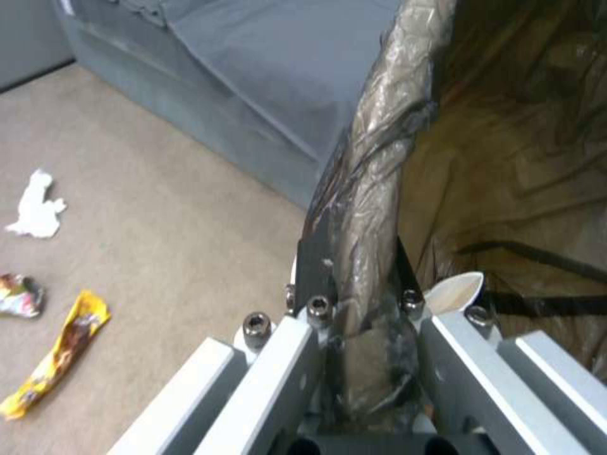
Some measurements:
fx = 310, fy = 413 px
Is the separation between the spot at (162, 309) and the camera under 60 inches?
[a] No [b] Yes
b
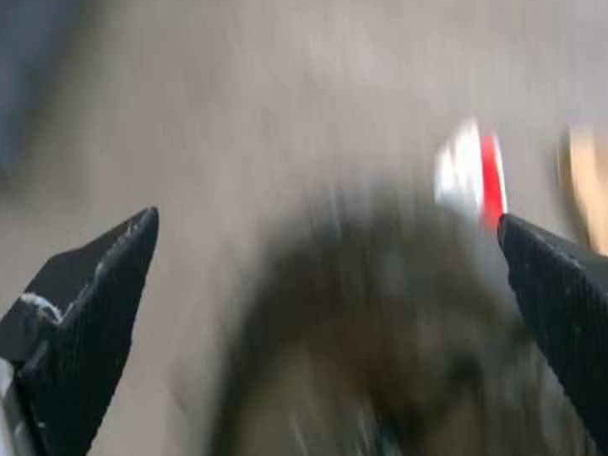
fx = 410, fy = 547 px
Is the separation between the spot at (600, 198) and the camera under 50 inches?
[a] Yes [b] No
a
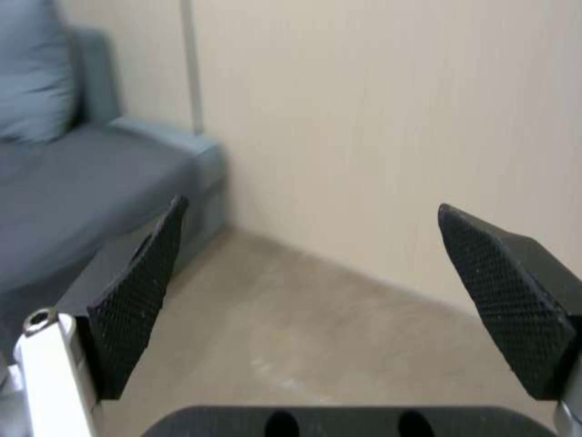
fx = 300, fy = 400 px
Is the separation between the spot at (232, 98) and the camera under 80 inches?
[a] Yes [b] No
a
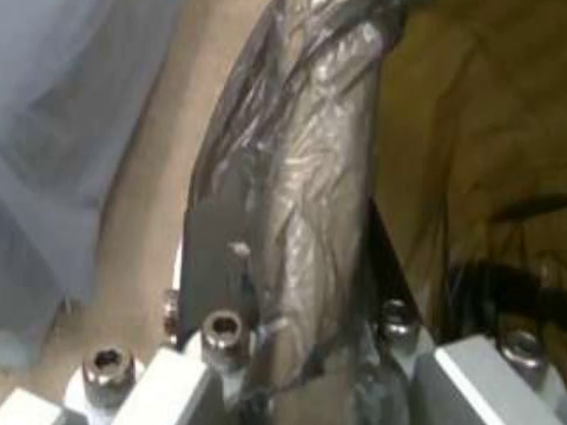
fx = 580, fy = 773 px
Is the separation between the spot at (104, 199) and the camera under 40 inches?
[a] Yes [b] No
a
